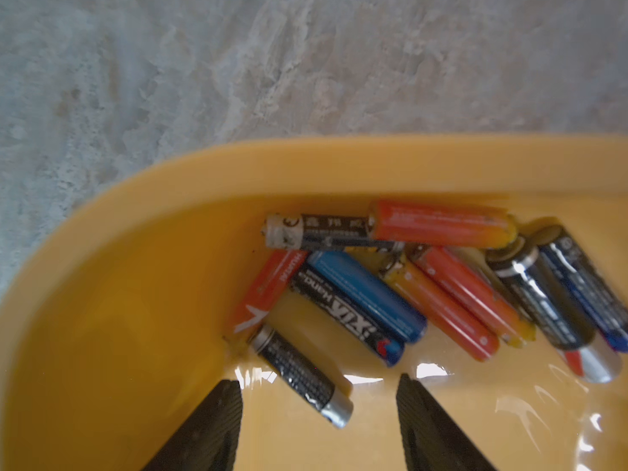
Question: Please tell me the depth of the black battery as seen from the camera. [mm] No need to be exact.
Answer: 99mm

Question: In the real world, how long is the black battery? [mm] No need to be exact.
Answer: 44mm

